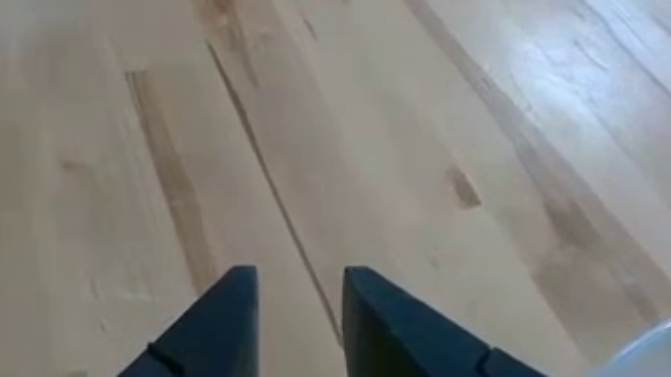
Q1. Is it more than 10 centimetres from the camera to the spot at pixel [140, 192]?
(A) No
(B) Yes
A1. B

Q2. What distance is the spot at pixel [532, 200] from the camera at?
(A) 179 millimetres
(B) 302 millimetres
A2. B

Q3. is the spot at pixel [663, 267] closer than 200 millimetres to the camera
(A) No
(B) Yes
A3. A

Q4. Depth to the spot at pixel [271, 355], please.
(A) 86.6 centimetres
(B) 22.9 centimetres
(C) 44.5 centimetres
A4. B

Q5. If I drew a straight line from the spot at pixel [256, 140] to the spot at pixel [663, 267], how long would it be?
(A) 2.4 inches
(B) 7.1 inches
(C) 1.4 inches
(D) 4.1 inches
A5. B

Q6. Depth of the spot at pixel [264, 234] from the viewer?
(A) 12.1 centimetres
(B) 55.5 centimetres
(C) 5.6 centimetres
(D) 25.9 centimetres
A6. D

